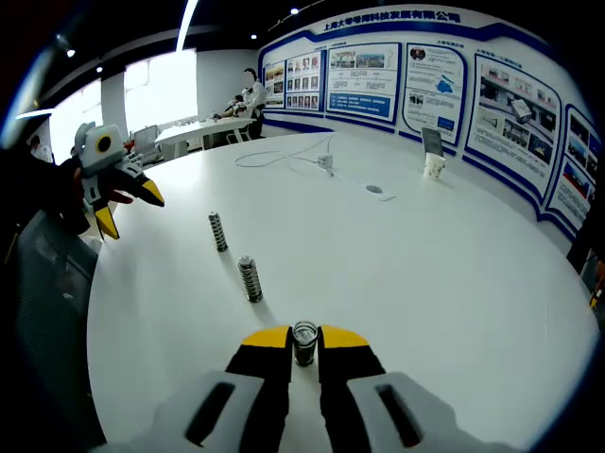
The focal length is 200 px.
which is nearer, pixel (381, 161) or pixel (286, 242)
Answer: Looking at pixel (381, 161) and pixel (286, 242), what sits nearer the lens is pixel (286, 242).
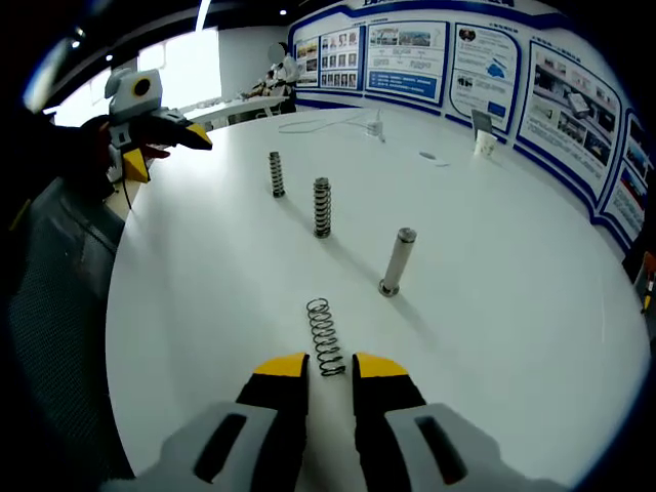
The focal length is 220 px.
which is nearer, pixel (315, 230) or pixel (355, 321)
Answer: Looking at pixel (315, 230) and pixel (355, 321), what sits nearer the lens is pixel (355, 321).
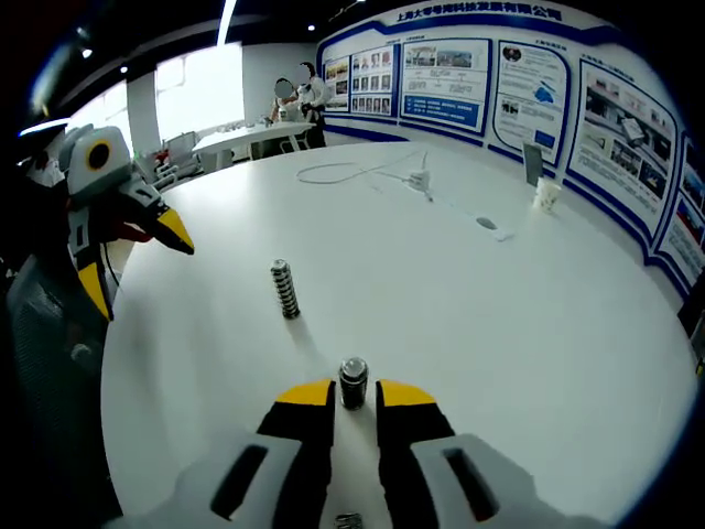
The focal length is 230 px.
which is nearer, pixel (371, 362) or pixel (430, 110)
Answer: Looking at pixel (371, 362) and pixel (430, 110), what sits nearer the lens is pixel (371, 362).
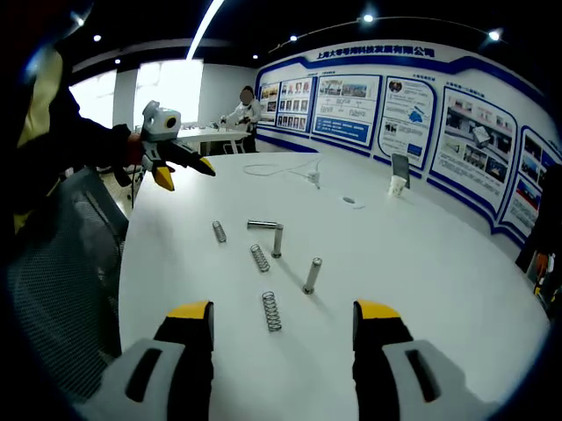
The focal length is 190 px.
which is nearer, pixel (441, 202) or pixel (321, 110)
Answer: Looking at pixel (441, 202) and pixel (321, 110), what sits nearer the lens is pixel (441, 202).
